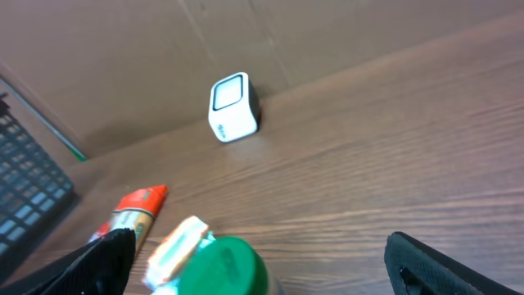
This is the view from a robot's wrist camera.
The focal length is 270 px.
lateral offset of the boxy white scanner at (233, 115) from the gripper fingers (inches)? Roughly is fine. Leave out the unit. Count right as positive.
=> -2
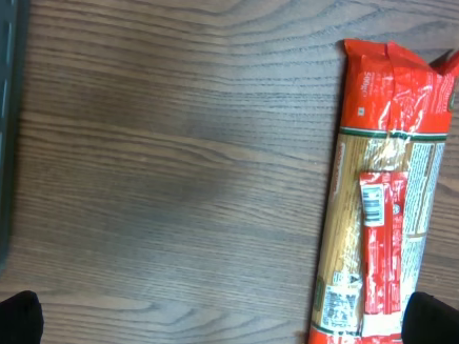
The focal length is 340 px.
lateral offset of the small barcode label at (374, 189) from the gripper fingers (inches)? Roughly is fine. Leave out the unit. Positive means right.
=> +5
